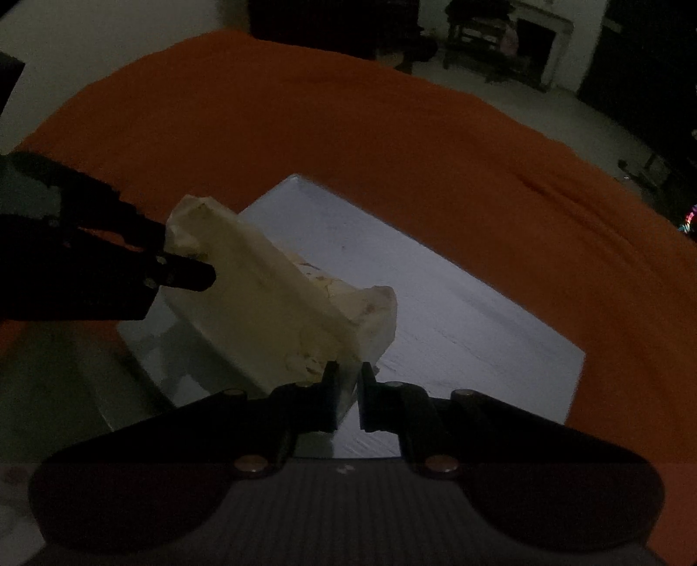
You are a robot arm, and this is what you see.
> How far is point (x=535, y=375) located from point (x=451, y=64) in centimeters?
254.8 centimeters
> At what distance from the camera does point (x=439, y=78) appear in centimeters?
183.5 centimeters
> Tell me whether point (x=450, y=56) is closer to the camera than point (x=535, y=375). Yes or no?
no
